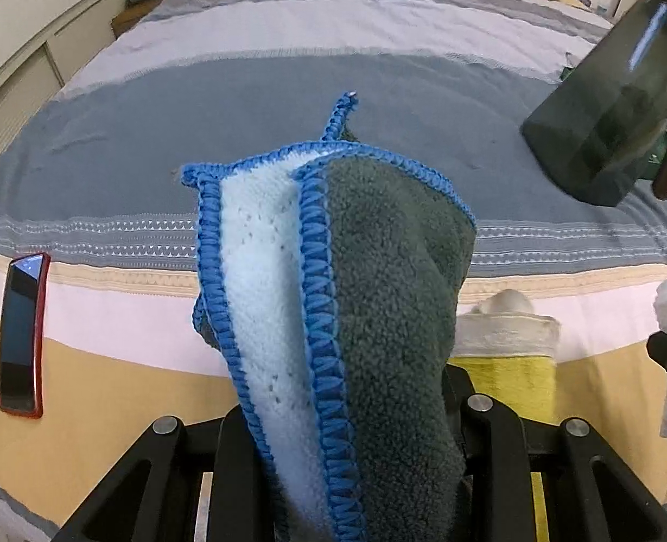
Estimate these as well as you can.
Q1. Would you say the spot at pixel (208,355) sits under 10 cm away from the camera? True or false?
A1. False.

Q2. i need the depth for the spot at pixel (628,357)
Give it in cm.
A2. 18.4 cm.

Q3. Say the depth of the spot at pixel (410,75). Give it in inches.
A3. 13.5 in.

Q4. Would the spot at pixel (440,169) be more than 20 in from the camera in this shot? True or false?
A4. False.

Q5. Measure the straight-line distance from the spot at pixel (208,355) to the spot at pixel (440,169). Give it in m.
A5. 0.235 m.

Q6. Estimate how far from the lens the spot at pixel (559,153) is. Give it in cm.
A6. 25.3 cm.

